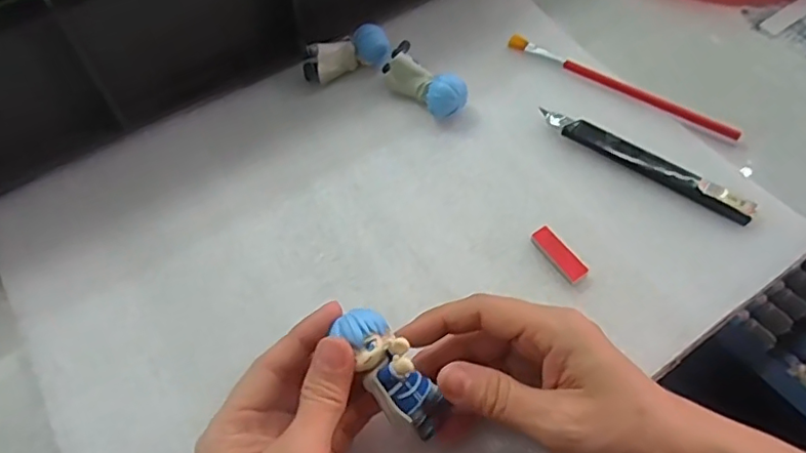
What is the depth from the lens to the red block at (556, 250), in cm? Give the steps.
Opposite edges: (536, 230), (582, 278)
Real span parallel to the image plane ≈ 3.9 cm
Apparent span = √((582 − 536)² + (278 − 230)²) = 66 px
Focal length ≈ 590 px
Distance = focal length × real span / apparent span = 590 × 3.9 / 66 = 34.9 cm
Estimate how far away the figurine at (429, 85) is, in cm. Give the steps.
Opposite edges: (391, 53), (464, 106)
Real span parallel to the image plane ≈ 6.1 cm
Apparent span = √((464 − 391)² + (106 − 53)²) = 90 px
Distance = focal length × real span / apparent span = 590 × 6.1 / 90 = 40.0 cm
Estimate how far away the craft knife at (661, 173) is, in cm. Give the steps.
Opposite edges: (539, 109), (753, 216)
Real span parallel to the image plane ≈ 14.9 cm
Apparent span = √((753 − 539)² + (216 − 109)²) = 239 px
Distance = focal length × real span / apparent span = 590 × 14.9 / 239 = 36.8 cm
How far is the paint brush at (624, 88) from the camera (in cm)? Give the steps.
Opposite edges: (508, 39), (741, 138)
Real span parallel to the image plane ≈ 17.4 cm
Apparent span = √((741 − 508)² + (138 − 39)²) = 253 px
Distance = focal length × real span / apparent span = 590 × 17.4 / 253 = 40.6 cm
